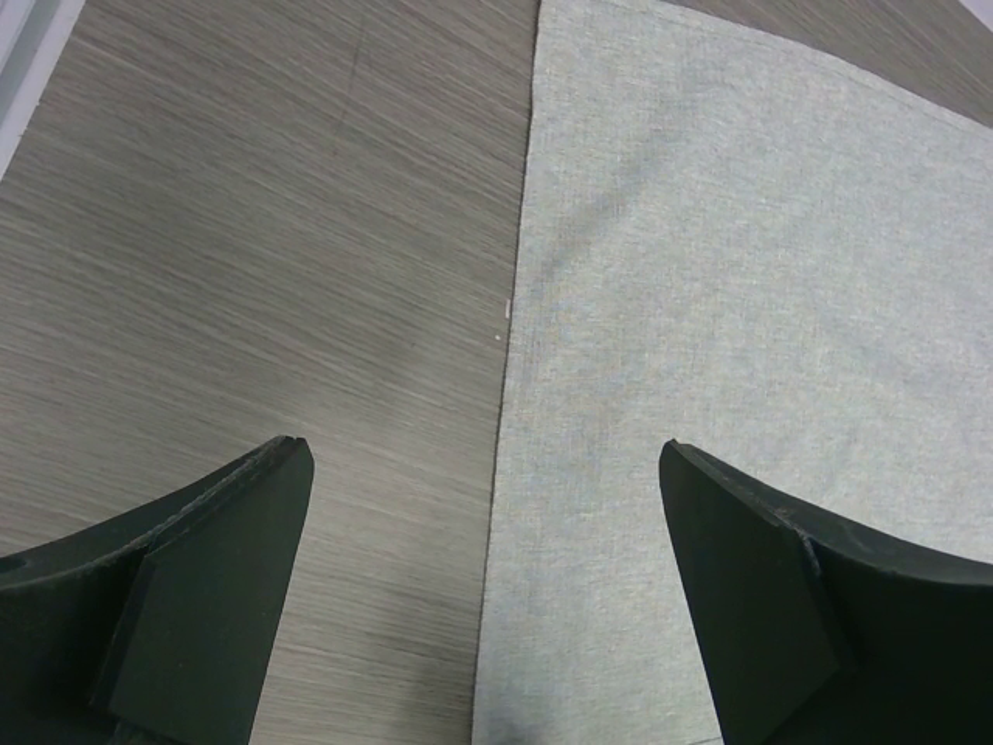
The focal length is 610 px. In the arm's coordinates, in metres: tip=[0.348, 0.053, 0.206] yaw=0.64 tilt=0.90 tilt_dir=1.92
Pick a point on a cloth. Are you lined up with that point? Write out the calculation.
Cloth: pixel (756, 259)
Going straight down, the gripper lands at: (367, 402)
Offset right in the picture ≈ 0.260 m
Offset up in the picture ≈ 0.091 m
Picture right, in the arm's axes = (cos(yaw), sin(yaw)) = (cos(0.64), sin(0.64)) = (0.802, 0.597)
Picture up, in the arm's axes = (-sin(yaw), cos(yaw)) = (-0.597, 0.802)
Move = offset right × picture right + offset up × picture up = 0.260 × (0.802, 0.597) + 0.091 × (-0.597, 0.802) = (0.154, 0.228) m
Target = tip + move = (0.348, 0.053) + (0.154, 0.228) = (0.502, 0.281) m
Length of the move = √(0.154² + 0.228²) = 0.275 m
Lined up (within 0.02 m)? 0.275 ≥ 0.02, so no
